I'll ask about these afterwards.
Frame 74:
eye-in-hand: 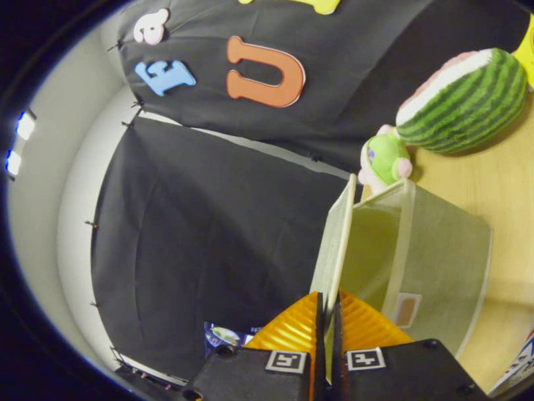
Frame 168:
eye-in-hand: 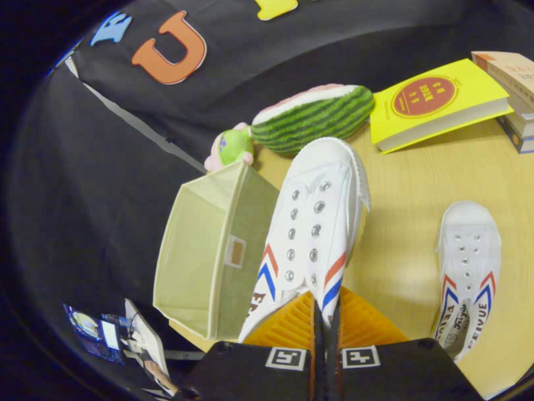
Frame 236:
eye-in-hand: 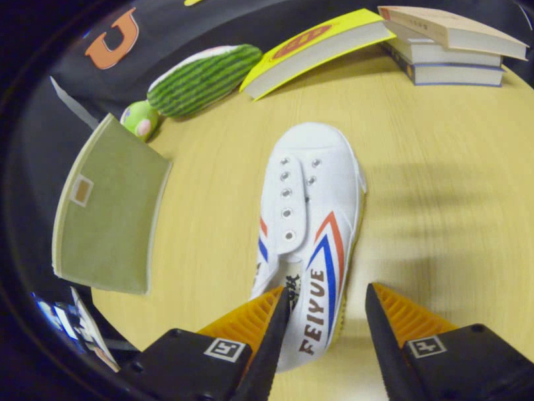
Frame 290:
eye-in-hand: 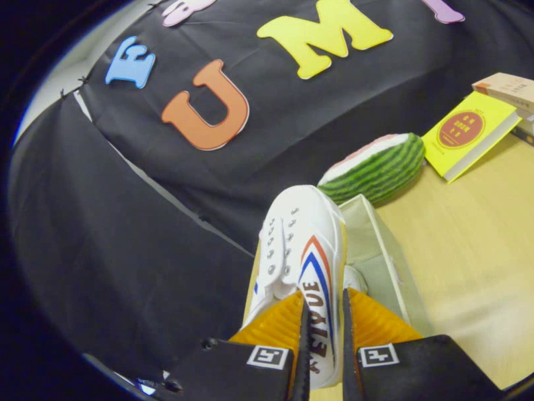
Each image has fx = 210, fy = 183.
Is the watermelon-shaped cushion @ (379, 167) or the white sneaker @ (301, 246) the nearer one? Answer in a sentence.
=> The white sneaker is nearer.
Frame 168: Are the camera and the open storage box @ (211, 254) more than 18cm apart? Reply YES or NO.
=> YES.
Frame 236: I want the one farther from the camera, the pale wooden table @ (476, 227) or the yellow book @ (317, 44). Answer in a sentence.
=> The yellow book is the more distant one.
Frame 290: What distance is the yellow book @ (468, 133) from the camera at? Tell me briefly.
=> Depth: 27.8cm.
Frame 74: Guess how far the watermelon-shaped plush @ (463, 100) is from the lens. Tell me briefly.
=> Around 16.1cm.
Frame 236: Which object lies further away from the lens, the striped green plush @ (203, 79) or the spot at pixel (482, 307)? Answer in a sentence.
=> The striped green plush @ (203, 79) is further.
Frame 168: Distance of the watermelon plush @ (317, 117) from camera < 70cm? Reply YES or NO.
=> YES.
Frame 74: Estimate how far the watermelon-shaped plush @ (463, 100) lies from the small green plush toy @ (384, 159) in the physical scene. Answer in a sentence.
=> It comes to 25.4cm.
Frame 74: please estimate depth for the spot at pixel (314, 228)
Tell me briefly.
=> Somewhere near 102.0cm.
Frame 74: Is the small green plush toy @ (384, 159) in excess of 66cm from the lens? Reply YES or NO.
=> NO.
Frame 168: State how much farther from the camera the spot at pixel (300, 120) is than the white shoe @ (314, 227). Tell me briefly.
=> 23.9cm, approximately.
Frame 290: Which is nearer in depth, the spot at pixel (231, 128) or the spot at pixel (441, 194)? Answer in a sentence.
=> The spot at pixel (441, 194) is closer.
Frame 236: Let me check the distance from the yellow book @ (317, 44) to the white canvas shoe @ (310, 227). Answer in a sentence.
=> I'd say 28.5cm.
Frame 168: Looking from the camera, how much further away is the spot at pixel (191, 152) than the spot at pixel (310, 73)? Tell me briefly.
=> Around 55.4cm deeper.
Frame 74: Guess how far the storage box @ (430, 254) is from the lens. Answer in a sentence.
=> I'd say 14.8cm.
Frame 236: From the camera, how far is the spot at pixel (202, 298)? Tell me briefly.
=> Around 22.0cm.
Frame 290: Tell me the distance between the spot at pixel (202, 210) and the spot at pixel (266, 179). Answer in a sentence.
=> I'd say 40.4cm.
